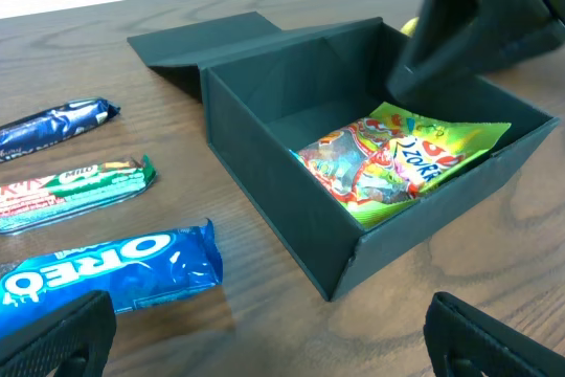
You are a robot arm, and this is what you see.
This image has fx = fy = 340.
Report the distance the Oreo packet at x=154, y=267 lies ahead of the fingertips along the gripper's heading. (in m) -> 0.086m.
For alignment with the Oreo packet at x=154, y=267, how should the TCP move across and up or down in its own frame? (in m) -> Left: 0.065m, down: 0.056m.
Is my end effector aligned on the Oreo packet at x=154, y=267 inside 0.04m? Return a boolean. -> False
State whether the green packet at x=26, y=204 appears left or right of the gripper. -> Left.
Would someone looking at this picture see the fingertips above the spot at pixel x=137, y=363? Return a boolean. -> True.
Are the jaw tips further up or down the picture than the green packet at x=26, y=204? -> Down.
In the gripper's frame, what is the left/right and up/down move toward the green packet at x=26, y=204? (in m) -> Left: 0.169m, down: 0.042m.
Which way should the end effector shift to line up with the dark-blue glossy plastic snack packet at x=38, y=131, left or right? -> Left.
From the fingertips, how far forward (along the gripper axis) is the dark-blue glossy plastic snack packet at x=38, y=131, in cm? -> 21.0cm.
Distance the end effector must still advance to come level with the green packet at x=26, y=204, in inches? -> 5.4in.
